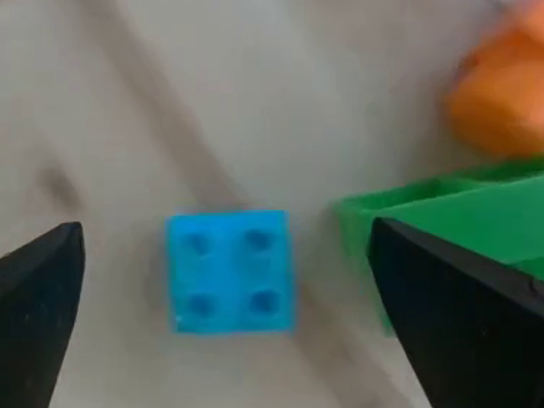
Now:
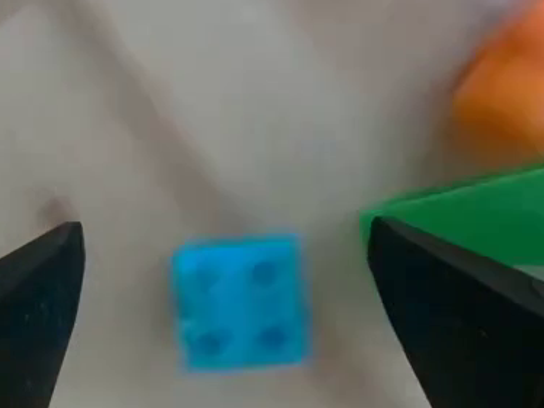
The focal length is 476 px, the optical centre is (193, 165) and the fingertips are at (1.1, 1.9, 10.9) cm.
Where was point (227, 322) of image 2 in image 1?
[218, 288]
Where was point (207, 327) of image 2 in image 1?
[200, 292]
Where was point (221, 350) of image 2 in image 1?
[211, 318]
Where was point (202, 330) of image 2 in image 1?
[195, 295]
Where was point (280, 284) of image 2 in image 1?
[269, 253]
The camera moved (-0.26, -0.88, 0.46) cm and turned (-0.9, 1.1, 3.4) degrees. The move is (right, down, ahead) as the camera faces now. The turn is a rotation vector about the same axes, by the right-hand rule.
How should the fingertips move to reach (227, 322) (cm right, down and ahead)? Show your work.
Match in image 1: (218, 288)
Lens distortion: small
Corrected for the turn = (218, 288) rotated by (0.9, -1.1, -3.4) degrees = (216, 279)
Disparity in y = 279 - 322 = -43 px
Pixels from centre = 279 - 165 = 114 px
Depth = (focal length · move down - pixels from centre · move ahead) / disparity = (476 · (-0.88) - 114 · 0.46) / (-43) = (-418.88 - 52.44) / (-43) = -471.32 / (-43) = 11.0 cm
Right of the camera = (x - centre x) · depth / focal length = (227 - 193) · 11.0 / 476 = 0.8 cm
Down from the camera = (y - centre y) · depth / focal length = (322 - 165) · 11.0 / 476 = 3.6 cm
From the fingertips = (right, down, depth) - fingertips = (0.8, 3.6, 11.0) - (1.1, 1.9, 10.9) = (-0.3, 1.7, 0.1) cm
If I closed now, would that point be between the fingertips? maybe
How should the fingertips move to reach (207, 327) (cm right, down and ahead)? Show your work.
Match in image 1: (200, 292)
Lens distortion: small
Corrected for the turn = (200, 292) rotated by (0.9, -1.1, -3.4) degrees = (198, 284)
Disparity in y = 284 - 327 = -43 px
Pixels from centre = 284 - 165 = 119 px
Depth = (focal length · move down - pixels from centre · move ahead) / disparity = (476 · (-0.88) - 119 · 0.46) / (-43) = (-418.88 - 54.74) / (-43) = -473.62 / (-43) = 11.0 cm
Right of the camera = (x - centre x) · depth / focal length = (207 - 193) · 11.0 / 476 = 0.3 cm
Down from the camera = (y - centre y) · depth / focal length = (327 - 165) · 11.0 / 476 = 3.7 cm
From the fingertips = (right, down, depth) - fingertips = (0.3, 3.7, 11.0) - (1.1, 1.9, 10.9) = (-0.8, 1.8, 0.1) cm
If I closed now, would that point be between the fingertips? no
